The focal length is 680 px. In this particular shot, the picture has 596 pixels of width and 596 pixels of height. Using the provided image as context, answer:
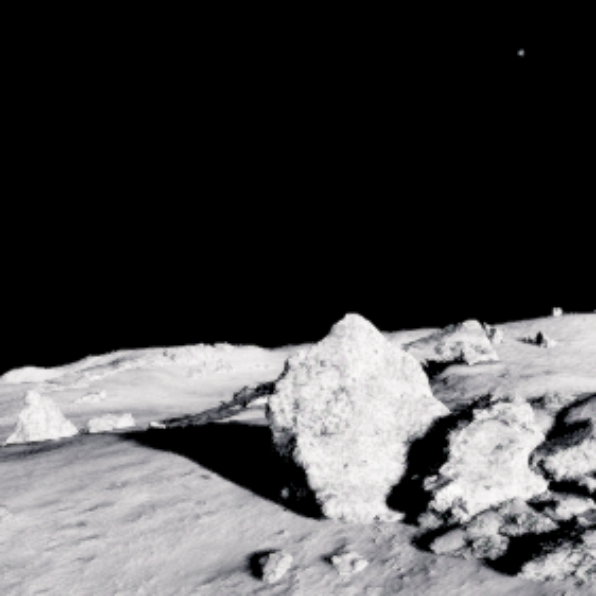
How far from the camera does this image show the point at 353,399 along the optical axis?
1226cm

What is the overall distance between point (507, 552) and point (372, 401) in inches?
161

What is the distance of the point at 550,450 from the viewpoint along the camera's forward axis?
10.6 m

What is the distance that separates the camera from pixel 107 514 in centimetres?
1210

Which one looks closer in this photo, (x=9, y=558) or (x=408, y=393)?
(x=9, y=558)

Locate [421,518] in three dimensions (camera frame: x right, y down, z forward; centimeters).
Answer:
(181, 340, 1001)

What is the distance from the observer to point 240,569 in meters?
9.54

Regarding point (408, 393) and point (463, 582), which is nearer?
point (463, 582)

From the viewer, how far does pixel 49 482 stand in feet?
46.3

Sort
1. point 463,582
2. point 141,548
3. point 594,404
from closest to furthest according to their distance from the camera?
point 463,582 < point 141,548 < point 594,404

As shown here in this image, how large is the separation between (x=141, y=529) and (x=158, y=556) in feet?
4.04

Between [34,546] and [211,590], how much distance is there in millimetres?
3866

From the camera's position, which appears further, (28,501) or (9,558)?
(28,501)

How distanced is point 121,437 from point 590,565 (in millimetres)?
13233

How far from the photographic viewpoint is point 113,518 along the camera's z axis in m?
11.9

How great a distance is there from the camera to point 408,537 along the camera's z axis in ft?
32.1

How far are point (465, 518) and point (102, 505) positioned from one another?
6818 millimetres

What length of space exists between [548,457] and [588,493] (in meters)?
0.74

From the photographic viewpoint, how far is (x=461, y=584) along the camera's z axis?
325 inches

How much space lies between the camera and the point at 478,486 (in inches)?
398

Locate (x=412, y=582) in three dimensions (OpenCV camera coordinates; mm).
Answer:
(1460, 3755, 8570)

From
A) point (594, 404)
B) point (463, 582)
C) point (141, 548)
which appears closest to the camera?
point (463, 582)

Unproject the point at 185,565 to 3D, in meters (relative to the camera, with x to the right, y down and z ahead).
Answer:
(-1.73, 4.15, 9.88)
